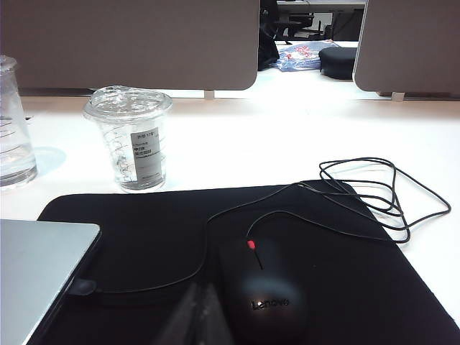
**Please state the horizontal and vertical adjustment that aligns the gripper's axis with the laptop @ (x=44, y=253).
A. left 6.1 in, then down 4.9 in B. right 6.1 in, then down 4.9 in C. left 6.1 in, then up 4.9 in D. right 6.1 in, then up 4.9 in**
A

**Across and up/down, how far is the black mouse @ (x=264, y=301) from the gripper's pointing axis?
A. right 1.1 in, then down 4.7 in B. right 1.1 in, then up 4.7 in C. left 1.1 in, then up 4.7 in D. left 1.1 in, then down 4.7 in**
A

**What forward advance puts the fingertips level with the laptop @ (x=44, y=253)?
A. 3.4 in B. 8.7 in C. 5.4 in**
C

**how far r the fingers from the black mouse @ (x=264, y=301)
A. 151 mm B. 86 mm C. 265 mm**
A

